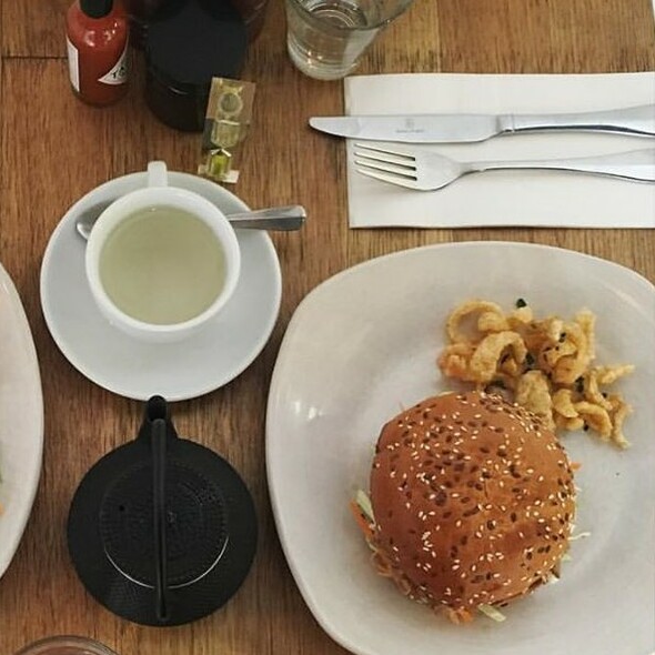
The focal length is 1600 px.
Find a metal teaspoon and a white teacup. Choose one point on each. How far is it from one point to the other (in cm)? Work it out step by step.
Metal teaspoon: at (238, 218), depth ≈ 94.5 cm
White teacup: at (161, 261), depth ≈ 92.8 cm
Offset across the image ≈ 5.2 cm
Depth offset = 94.5 − 92.8 = 1.7 cm
Distance = √(offset across the image² + depth offset²) = √(5.2² + 1.7²) = 5.5 cm
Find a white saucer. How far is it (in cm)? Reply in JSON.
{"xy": [159, 359], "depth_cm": 93.8}
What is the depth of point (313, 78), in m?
1.001
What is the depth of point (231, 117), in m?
0.951
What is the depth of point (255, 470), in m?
0.944
